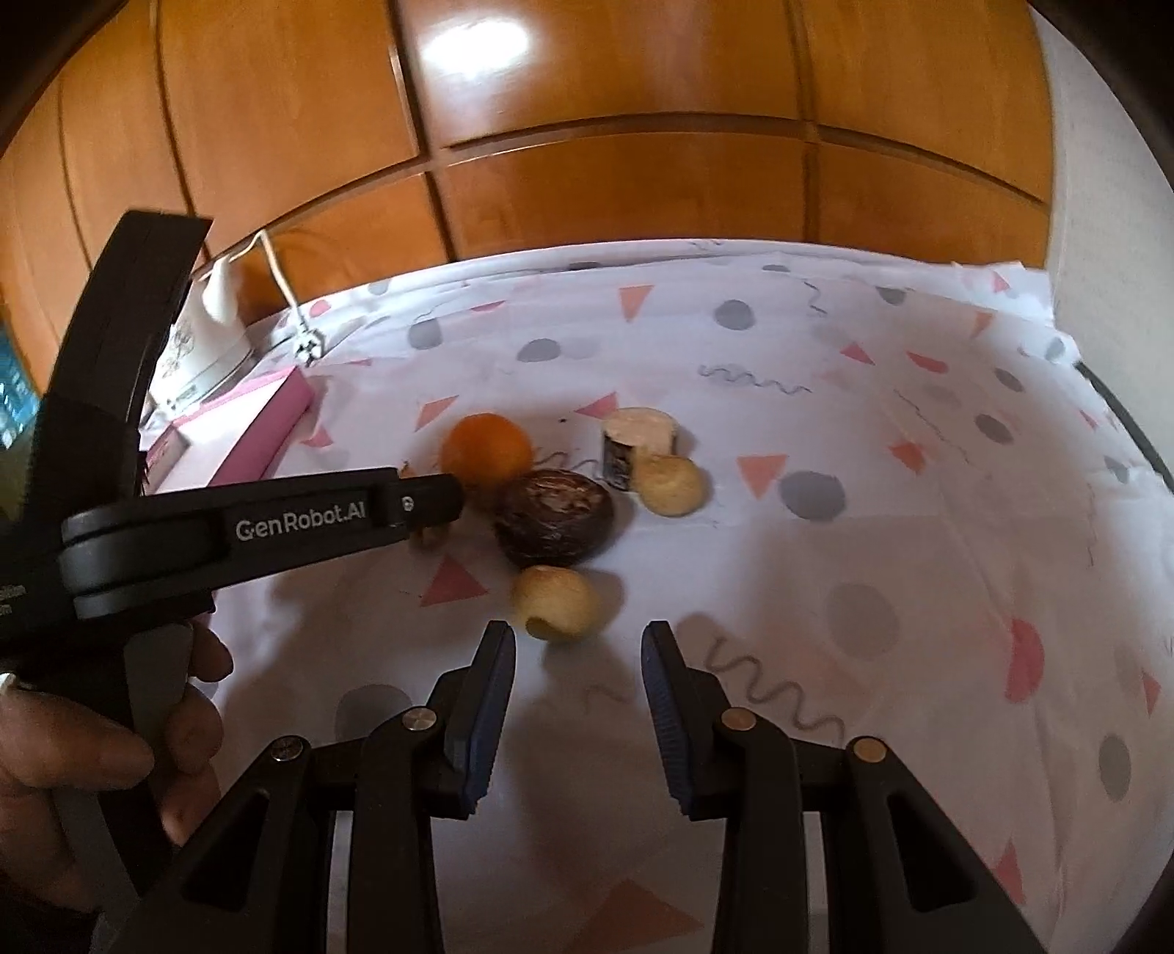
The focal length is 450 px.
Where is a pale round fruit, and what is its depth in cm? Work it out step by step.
Pixel: (558, 599)
Opposite edges: (513, 604), (599, 604)
Size in the image = 599 - 513 = 86 px
Physical size: about 2.8 cm
Distance = focal length * physical size / size in the image = 450 * 2.8 / 86 = 14.7 cm
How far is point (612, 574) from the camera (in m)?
0.161
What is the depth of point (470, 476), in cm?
18.0
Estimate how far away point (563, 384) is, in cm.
26.2
